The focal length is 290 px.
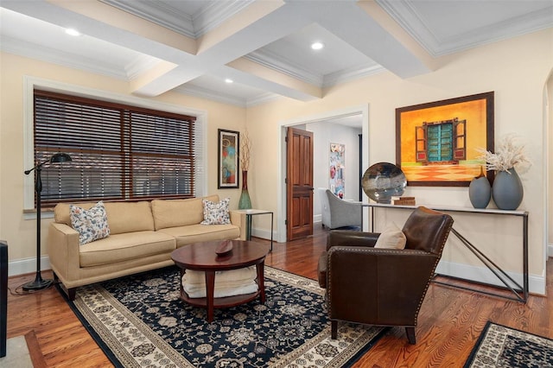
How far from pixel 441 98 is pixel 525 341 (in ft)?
8.19

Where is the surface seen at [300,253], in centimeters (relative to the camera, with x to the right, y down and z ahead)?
(36, 106, 439)

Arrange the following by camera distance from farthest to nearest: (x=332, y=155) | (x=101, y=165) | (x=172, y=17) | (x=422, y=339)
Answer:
(x=332, y=155)
(x=101, y=165)
(x=172, y=17)
(x=422, y=339)

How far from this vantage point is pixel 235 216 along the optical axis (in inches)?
165

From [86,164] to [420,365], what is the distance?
13.9 ft

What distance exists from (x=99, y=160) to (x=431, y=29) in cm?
435

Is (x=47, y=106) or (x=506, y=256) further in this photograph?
(x=47, y=106)

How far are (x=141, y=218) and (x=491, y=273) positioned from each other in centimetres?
410

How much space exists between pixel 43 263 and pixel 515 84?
18.3 feet

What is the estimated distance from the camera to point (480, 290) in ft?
9.55

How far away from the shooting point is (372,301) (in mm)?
1938

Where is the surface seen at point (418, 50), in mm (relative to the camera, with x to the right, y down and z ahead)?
(1499, -1408, 3047)

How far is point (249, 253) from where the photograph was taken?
8.57ft

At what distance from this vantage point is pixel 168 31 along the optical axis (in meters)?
2.75

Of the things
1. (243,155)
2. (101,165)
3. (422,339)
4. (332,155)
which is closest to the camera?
(422,339)

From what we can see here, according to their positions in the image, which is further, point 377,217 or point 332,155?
point 332,155

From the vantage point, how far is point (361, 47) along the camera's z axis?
2783mm

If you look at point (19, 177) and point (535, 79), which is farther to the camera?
point (19, 177)

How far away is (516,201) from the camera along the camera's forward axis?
108 inches

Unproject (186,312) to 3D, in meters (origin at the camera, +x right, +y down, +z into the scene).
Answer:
(-0.76, 1.08, 2.43)

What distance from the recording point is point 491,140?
3023 millimetres

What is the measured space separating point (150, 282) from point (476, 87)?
412cm

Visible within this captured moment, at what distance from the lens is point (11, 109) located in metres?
3.25
